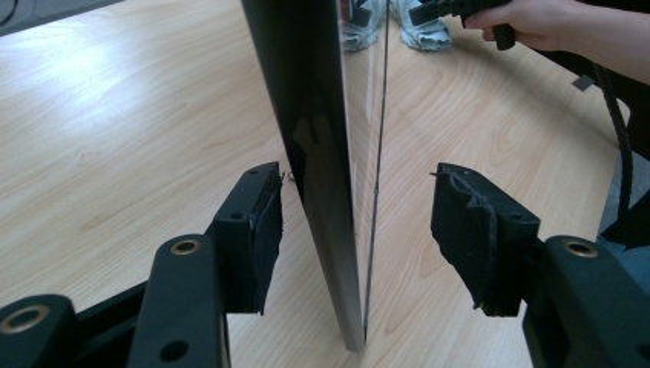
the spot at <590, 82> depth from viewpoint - 52 cm
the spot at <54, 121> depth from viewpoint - 30 cm
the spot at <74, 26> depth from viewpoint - 37 cm
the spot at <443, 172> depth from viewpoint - 10 cm
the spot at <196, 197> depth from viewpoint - 29 cm
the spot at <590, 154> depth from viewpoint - 43 cm
